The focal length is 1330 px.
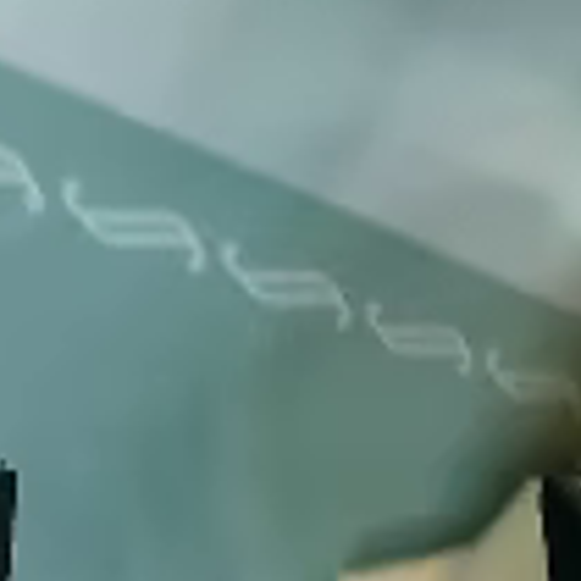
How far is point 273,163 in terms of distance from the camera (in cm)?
25.1

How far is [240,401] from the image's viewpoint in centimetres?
26.3

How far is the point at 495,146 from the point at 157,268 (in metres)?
0.074

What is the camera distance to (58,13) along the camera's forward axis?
227 millimetres

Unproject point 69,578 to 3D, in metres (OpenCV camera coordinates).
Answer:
(-0.043, 0.056, 0.259)

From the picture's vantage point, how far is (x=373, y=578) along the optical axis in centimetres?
28.7

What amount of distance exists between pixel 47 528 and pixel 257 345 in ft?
0.175

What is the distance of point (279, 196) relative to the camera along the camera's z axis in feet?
0.831

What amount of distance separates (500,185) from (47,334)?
9.8 cm

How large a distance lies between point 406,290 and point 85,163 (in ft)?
0.241

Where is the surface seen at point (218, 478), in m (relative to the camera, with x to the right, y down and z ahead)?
(-0.014, 0.038, 0.266)

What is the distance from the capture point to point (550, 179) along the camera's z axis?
0.278 metres

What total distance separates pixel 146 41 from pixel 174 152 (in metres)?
0.021

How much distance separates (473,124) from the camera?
26.7cm

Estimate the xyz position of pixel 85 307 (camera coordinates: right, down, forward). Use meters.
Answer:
(-0.037, 0.003, 0.244)

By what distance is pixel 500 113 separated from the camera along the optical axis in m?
0.269

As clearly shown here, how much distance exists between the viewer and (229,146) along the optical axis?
0.246 meters
